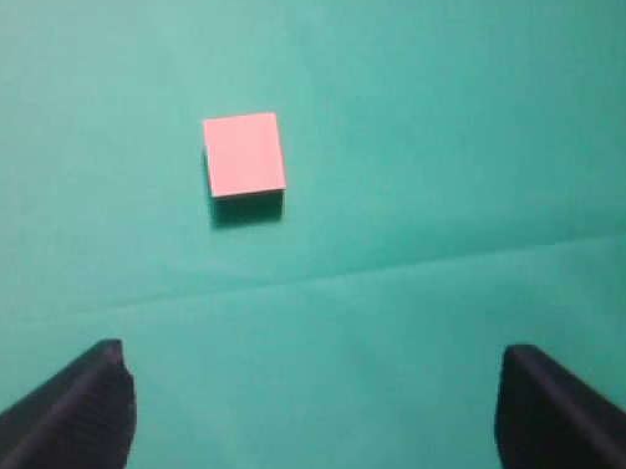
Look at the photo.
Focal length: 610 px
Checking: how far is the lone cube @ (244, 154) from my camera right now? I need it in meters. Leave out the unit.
0.238

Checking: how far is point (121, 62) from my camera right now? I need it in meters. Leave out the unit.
0.262

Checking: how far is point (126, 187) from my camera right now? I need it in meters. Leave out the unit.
0.262

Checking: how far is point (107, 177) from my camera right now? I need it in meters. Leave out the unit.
0.262

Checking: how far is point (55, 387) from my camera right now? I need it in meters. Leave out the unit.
0.094

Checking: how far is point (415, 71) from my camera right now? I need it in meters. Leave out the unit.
0.273

